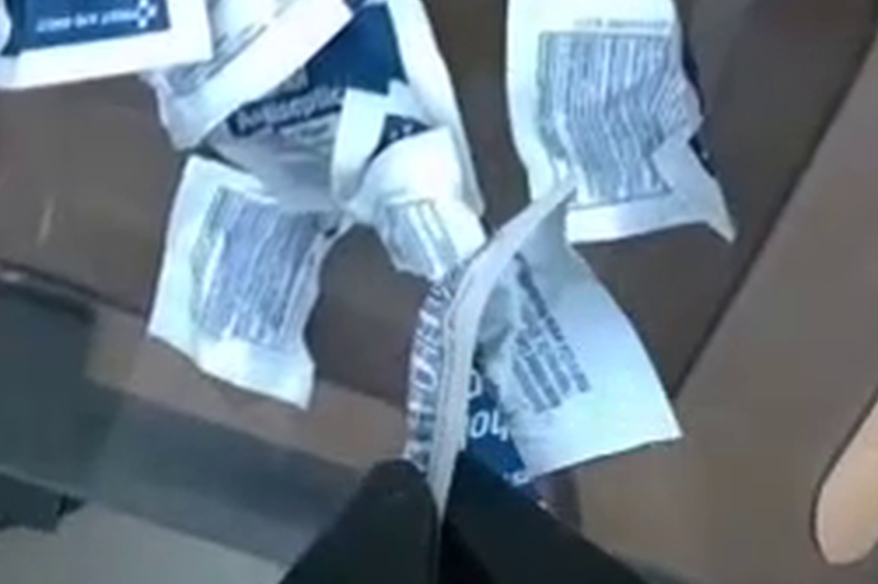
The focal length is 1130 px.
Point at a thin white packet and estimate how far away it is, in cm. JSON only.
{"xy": [246, 236], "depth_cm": 21.8}
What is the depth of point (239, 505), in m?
0.255
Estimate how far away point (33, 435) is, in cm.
25.1
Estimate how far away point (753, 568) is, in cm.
25.1
